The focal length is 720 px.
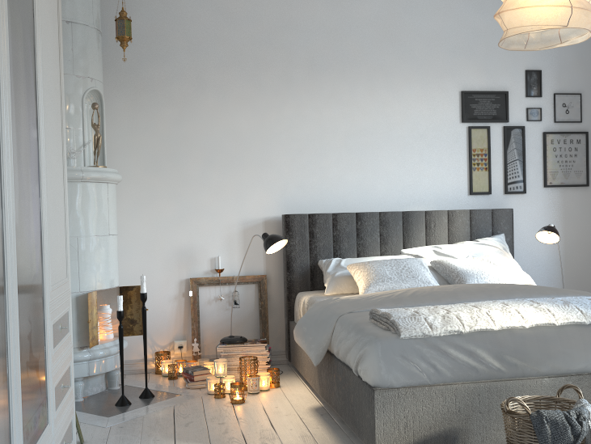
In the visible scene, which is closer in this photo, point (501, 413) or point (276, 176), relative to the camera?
point (501, 413)

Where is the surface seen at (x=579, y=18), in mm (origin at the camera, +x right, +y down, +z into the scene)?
(882, -633, 2232)

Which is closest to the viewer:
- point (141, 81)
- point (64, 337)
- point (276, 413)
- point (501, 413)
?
point (64, 337)

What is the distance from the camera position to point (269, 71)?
16.5 feet

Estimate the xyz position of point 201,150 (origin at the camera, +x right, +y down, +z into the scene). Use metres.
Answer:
(-0.64, -0.49, 4.94)

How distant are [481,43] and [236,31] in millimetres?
1808

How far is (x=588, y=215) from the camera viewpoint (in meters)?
5.45

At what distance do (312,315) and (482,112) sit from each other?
2.27 metres

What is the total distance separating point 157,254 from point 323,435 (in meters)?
2.05

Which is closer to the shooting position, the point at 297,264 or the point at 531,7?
the point at 531,7

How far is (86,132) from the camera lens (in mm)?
4365

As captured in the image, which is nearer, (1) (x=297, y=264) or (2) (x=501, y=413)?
(2) (x=501, y=413)

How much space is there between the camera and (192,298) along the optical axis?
488 centimetres

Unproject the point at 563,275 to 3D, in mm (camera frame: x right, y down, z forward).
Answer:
(2037, 405, 5416)

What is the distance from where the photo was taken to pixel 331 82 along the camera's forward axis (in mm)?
5101

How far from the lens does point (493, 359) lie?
296 centimetres

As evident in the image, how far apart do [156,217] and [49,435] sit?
115 inches

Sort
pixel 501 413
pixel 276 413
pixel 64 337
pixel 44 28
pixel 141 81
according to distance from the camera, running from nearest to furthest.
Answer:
pixel 44 28 < pixel 64 337 < pixel 501 413 < pixel 276 413 < pixel 141 81

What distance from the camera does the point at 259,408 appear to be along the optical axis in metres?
3.86

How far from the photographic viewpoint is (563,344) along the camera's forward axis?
300 cm

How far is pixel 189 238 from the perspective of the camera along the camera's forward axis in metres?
4.93

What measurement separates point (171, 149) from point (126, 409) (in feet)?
5.98

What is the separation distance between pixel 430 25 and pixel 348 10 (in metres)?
0.62
